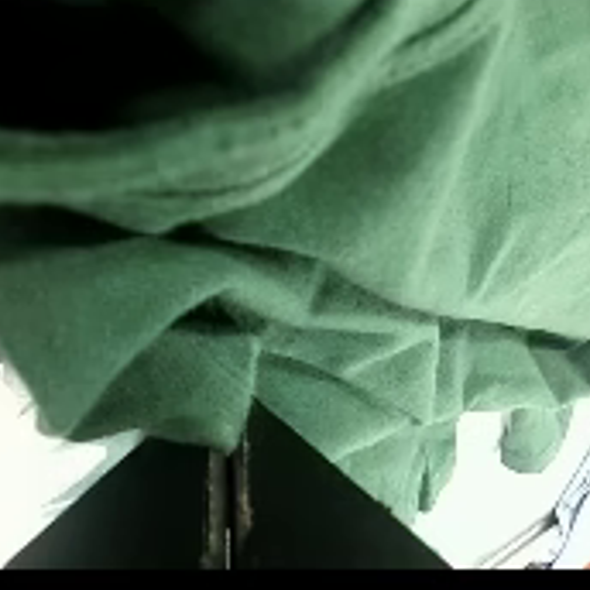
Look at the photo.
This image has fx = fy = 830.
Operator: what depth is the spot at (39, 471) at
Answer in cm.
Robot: About 16.9 cm.
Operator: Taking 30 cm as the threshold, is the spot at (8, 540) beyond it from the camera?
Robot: No.
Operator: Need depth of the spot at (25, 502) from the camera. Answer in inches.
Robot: Somewhere near 6.7 in.
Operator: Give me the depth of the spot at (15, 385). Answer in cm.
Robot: Roughly 15.2 cm from the viewpoint.
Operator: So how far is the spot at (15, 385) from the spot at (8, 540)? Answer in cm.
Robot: roughly 4.2 cm
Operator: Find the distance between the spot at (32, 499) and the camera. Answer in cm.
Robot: Estimated at 17.2 cm.
